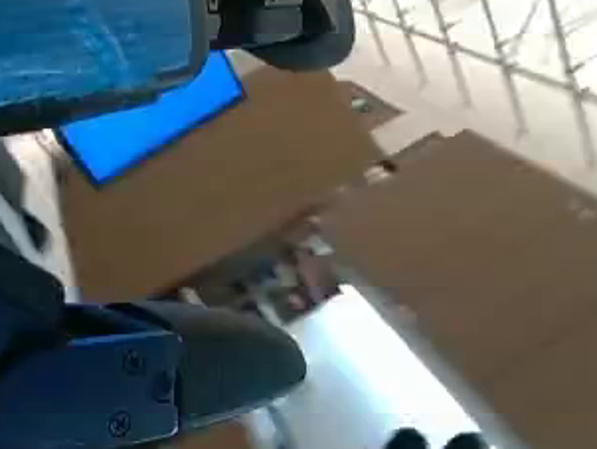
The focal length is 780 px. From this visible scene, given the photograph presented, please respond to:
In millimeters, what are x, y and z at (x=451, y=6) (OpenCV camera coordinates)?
(821, -1183, 4345)

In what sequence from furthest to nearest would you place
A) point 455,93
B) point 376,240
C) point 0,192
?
point 455,93, point 376,240, point 0,192

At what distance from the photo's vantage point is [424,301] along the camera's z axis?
3.121 m

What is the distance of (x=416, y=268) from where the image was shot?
3.310 meters

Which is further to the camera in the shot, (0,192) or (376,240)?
(376,240)

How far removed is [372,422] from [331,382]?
331 millimetres

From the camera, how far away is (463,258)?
3.240 metres

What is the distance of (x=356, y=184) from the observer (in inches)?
162.74

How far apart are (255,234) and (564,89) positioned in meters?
1.659

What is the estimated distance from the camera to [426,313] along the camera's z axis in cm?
304.7

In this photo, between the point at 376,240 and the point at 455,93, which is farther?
the point at 455,93

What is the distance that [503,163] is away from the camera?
3.692 meters

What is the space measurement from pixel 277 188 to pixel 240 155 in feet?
0.886

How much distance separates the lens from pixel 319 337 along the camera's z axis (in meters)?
3.581

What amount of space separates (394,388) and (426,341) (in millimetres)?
303

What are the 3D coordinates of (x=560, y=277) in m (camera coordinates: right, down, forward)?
(0.931, 0.193, 2.907)

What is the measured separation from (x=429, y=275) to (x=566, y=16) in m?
1.371

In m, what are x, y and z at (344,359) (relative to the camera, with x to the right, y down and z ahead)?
(0.191, 0.579, 3.384)

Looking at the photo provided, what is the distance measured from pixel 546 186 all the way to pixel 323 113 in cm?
129.0

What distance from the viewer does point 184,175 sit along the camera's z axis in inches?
161.33

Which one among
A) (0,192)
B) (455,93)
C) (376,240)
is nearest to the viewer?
(0,192)

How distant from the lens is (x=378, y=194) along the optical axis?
394.9 centimetres
